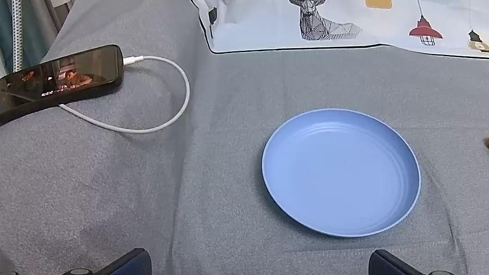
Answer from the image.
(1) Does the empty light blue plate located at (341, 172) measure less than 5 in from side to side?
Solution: no
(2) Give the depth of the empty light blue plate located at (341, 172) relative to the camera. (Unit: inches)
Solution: approximately 16.2 in
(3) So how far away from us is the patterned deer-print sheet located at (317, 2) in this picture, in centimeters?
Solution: approximately 61.9 cm
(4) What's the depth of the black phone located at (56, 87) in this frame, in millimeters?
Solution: approximately 284 mm
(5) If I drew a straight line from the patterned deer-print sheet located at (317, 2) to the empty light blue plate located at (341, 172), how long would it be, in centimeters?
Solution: approximately 40.7 cm
